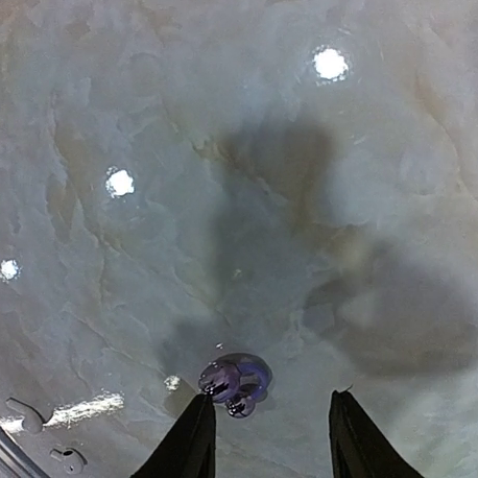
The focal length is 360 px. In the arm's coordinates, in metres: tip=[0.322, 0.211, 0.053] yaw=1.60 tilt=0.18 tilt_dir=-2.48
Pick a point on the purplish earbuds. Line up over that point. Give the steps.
Purplish earbuds: pixel (235, 379)
Going straight down, the gripper lands at: (282, 328)
Offset right in the picture ≈ -0.020 m
Offset up in the picture ≈ -0.022 m
Picture right, in the arm's axes = (cos(yaw), sin(yaw)) = (cos(1.60), sin(1.60)) = (-0.029, 1.000)
Picture up, in the arm's axes = (-sin(yaw), cos(yaw)) = (-1.000, -0.029)
Move = offset right × picture right + offset up × picture up = -0.020 × (-0.029, 1.000) + (-0.022) × (-1.000, -0.029) = (0.023, -0.019) m
New position = tip + move = (0.322, 0.211) + (0.023, -0.019) = (0.345, 0.192) m
Distance to move = √(0.023² + (-0.019)²) = 0.030 m
Lined up before moving (within 0.02 m)? 0.030 ≥ 0.02, so no
